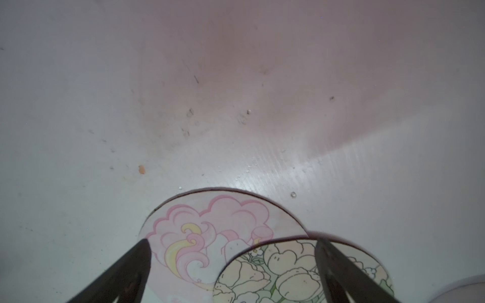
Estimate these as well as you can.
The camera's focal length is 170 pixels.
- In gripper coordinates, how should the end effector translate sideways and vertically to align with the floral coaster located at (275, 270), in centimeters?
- You'd move 3.8 cm to the right and 8.4 cm down.
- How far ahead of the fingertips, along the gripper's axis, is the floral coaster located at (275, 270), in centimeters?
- Close to 3.8 cm.
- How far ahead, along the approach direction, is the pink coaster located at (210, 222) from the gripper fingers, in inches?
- Around 1.9 in to go.
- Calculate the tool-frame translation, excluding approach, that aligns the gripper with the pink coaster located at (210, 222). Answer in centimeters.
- The sideways and vertical offset from the gripper's axis to the pink coaster located at (210, 222) is 2.5 cm to the left and 3.6 cm down.
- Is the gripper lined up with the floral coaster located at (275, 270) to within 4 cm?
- No
